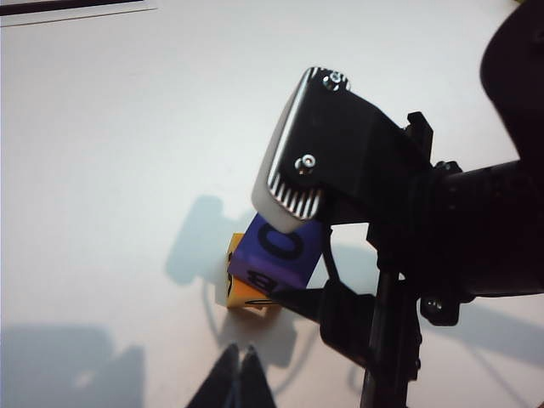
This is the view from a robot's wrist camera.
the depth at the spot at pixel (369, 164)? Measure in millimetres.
Looks like 164 millimeters.
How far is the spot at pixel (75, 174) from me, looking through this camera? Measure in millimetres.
It's roughly 347 millimeters from the lens.
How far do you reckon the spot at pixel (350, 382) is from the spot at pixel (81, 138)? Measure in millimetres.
About 327 millimeters apart.
